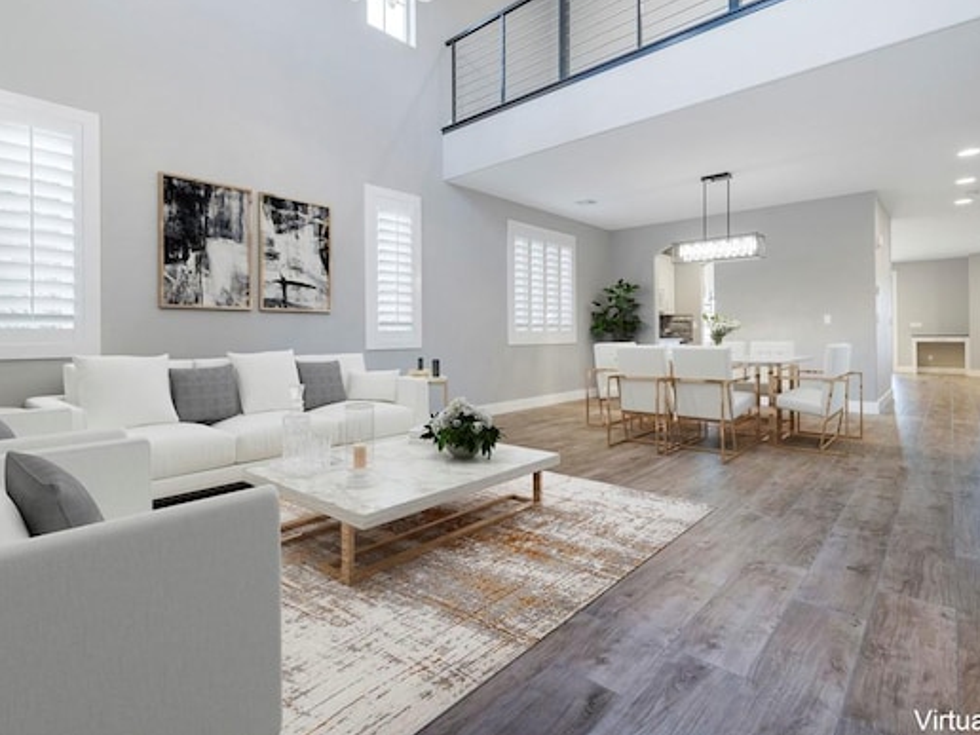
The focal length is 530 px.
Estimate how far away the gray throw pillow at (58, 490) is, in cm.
114.8
